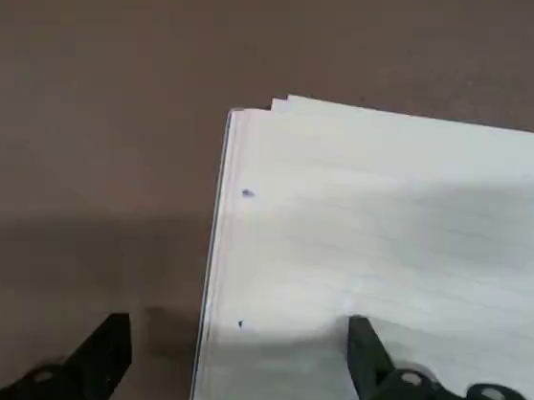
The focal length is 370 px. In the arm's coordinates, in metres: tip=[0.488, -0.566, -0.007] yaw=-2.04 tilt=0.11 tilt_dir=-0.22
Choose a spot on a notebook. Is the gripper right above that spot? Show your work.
Notebook: pixel (417, 224)
Spot straight below the gripper: (241, 320)
Offset right in the picture ~ 0.069 m
Offset up in the picture ~ 0.043 m
Picture right, in the arm's axes = (cos(yaw), sin(yaw)) = (cos(-2.04), sin(-2.04)) = (-0.452, -0.892)
Picture up, in the arm's axes = (-sin(yaw), cos(yaw)) = (0.892, -0.452)
Move = offset right * picture right + offset up * picture up = 0.069 * (-0.452, -0.892) + 0.043 * (0.892, -0.452) = (0.007, -0.081) m
Goal = tip + move = (0.488, -0.566) + (0.007, -0.081) = (0.495, -0.647) m
Length of the move = sqrt(0.007**2 + (-0.081)**2) = 0.081 m
Lined up (within 0.02 m)? 0.081 >= 0.02, so no
